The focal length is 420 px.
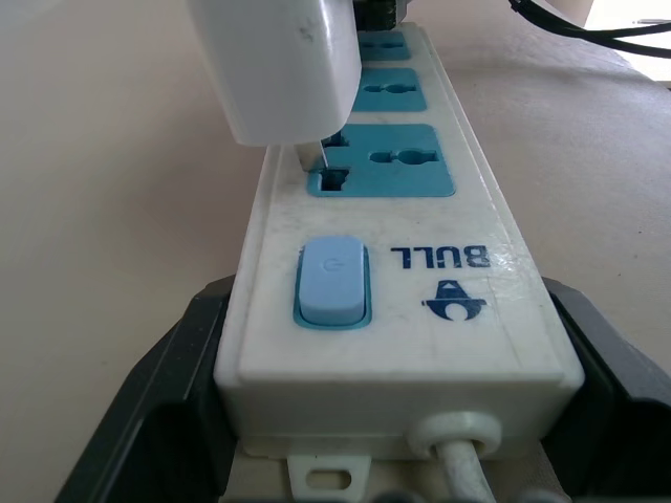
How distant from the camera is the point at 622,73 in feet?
0.729

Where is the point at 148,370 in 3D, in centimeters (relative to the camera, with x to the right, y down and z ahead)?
(-2.8, 1.8, 6.2)

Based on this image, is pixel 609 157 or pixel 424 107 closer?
pixel 424 107

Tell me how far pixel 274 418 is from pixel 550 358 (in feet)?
0.146

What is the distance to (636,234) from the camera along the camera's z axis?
0.417ft

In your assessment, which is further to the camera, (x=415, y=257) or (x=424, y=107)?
(x=424, y=107)

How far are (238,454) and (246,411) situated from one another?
0.021m

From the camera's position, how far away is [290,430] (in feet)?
0.232

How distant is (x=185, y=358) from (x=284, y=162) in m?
0.053

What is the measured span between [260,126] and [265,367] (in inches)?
1.60

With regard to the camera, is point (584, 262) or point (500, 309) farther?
point (584, 262)

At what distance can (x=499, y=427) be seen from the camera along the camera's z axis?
0.067m

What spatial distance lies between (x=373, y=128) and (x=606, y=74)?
0.614 ft

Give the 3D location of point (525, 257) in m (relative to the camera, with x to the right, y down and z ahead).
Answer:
(0.035, 0.001, 0.076)

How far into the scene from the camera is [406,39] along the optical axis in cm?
16.2

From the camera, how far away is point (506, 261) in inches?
2.95

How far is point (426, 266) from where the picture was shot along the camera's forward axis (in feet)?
0.244

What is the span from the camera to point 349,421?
68 mm

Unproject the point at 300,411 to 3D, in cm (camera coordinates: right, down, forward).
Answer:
(-0.6, 2.5, 6.6)

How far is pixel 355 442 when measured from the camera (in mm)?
74

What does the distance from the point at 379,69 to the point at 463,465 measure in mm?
120

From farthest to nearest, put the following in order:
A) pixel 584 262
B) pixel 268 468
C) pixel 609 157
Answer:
pixel 609 157, pixel 584 262, pixel 268 468

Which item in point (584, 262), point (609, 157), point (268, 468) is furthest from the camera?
point (609, 157)
